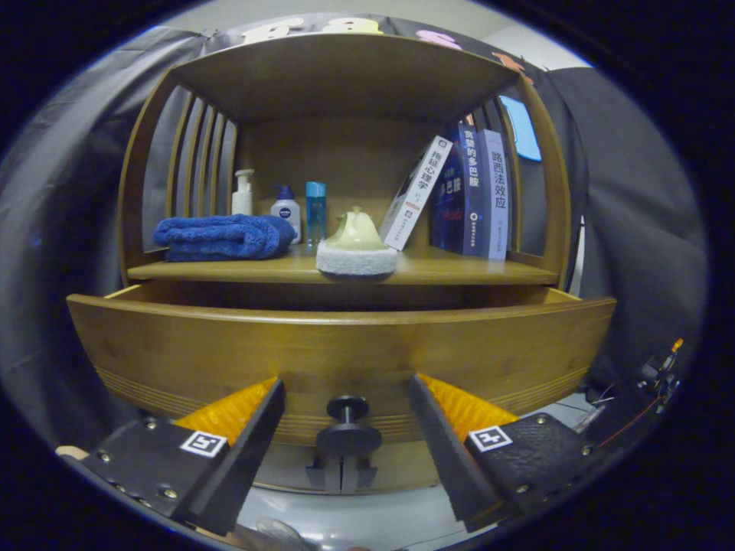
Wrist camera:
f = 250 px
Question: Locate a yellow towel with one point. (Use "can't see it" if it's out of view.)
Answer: can't see it

